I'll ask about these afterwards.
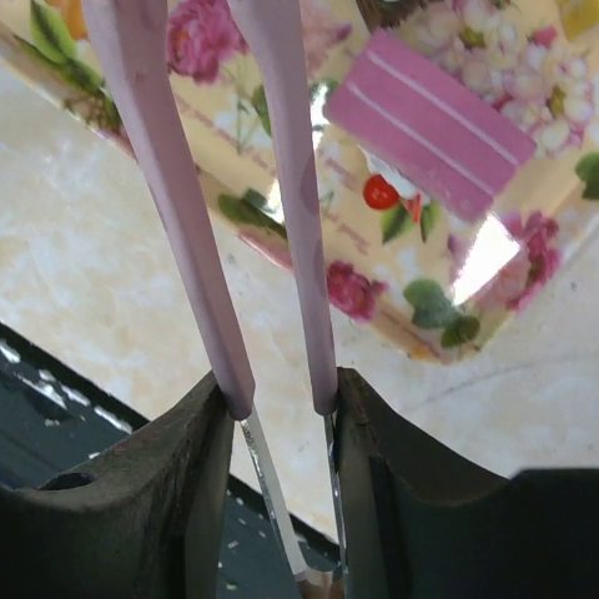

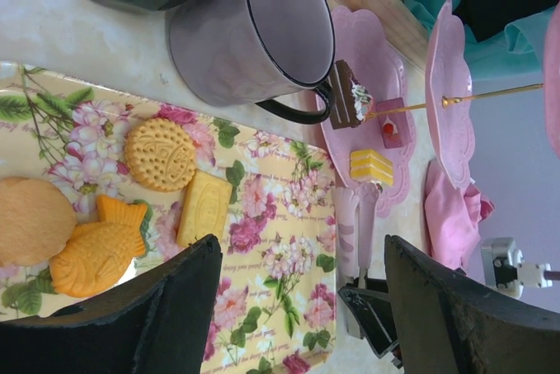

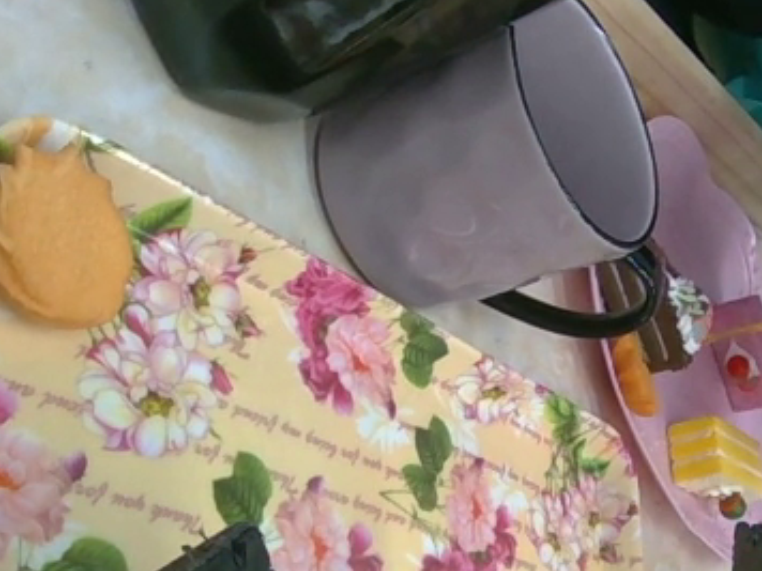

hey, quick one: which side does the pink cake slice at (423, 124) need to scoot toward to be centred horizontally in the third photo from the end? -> left
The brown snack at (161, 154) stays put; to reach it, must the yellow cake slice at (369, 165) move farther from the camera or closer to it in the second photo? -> closer
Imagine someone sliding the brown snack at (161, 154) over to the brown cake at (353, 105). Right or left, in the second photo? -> right
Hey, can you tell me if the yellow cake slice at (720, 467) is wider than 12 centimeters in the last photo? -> no
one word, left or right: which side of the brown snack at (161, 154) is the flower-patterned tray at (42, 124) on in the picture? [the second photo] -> left
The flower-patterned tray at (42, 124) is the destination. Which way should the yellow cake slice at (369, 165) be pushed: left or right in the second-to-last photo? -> left
